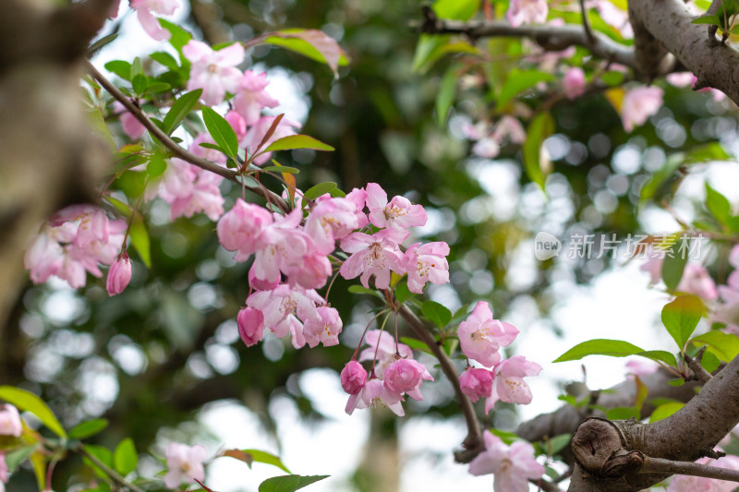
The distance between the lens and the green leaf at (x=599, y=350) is 53.9 centimeters.
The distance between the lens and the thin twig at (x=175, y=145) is 50.5 centimeters.
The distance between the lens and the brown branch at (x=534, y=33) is 80.8 centimeters.
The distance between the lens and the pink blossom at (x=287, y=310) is 53.0 centimeters.
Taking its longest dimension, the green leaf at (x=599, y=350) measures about 5.2 centimeters.
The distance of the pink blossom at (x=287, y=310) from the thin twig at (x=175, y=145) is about 11.1 centimeters.
